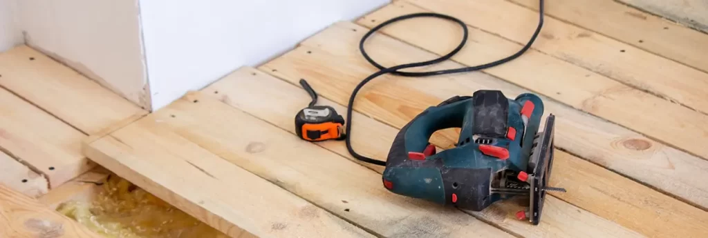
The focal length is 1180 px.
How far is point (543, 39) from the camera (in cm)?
186.1
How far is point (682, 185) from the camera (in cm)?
151.6
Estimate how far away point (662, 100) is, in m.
1.702
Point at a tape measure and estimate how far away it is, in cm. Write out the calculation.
Pixel: (318, 120)
Endpoints: (300, 79), (337, 140)
Size in the image = sqrt((337 - 300)^2 + (140 - 79)^2) = 71 px
Actual size: about 9.5 cm
Depth = focal length * actual size / size in the image = 1180 * 9.5 / 71 = 157.9 cm
